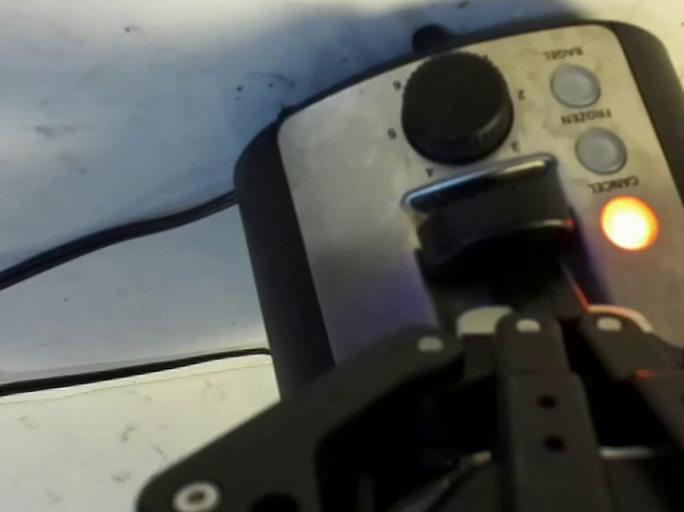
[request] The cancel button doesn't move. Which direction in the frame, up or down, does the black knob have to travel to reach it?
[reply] Down.
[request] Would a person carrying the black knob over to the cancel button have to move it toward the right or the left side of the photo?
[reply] Right.
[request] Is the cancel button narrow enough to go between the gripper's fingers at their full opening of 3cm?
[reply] Yep.
